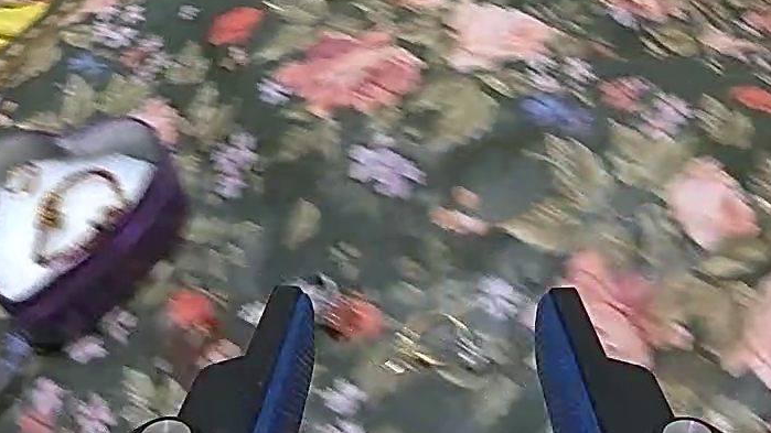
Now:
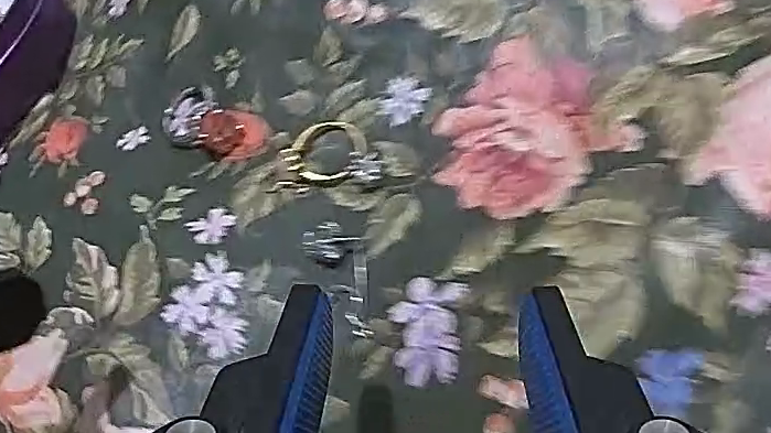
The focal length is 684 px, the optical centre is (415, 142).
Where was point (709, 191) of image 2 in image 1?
[742, 377]
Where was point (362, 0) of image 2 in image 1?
[461, 211]
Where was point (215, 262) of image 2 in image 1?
[349, 429]
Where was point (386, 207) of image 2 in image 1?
[492, 388]
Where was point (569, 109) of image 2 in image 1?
[633, 312]
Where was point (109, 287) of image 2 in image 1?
out of view
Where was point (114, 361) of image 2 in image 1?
out of view
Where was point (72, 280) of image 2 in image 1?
out of view
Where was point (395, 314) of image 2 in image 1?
out of view
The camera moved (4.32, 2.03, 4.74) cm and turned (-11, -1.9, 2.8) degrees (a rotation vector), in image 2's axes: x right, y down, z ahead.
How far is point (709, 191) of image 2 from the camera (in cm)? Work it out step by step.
Match in image 1: (742, 377)
Lens distortion: too large to triangulate
Depth ≈ 13.9 cm
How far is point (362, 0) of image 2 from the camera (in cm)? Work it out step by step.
Match in image 1: (461, 211)
Lens distortion: small
With the camera's turn undone = (461, 211) rotated by (11, 1.9, -2.8) degrees = (484, 76)
Shift in x = 484 - 362 = 122 px
Pixels from centre = 484 - 415 = 69 px
Depth = (focal length * move right - pixels from centre * move ahead) / shift = (684 * 4.32 - 69 * 4.74) / 122 = (2954.88 - 327.06) / 122 = 2627.82 / 122 = 21.5 cm
